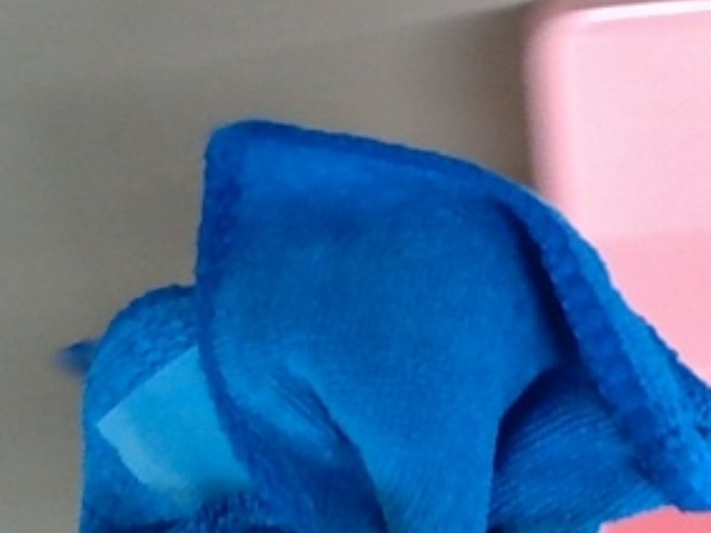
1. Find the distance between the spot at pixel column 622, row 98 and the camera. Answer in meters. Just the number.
0.366
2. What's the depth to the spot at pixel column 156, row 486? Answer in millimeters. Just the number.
170
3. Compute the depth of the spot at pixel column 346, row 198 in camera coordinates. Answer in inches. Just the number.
6.5
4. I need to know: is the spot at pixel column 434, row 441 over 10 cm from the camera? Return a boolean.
True
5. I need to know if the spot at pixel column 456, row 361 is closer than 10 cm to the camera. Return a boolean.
False
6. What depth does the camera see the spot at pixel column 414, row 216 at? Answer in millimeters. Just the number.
161
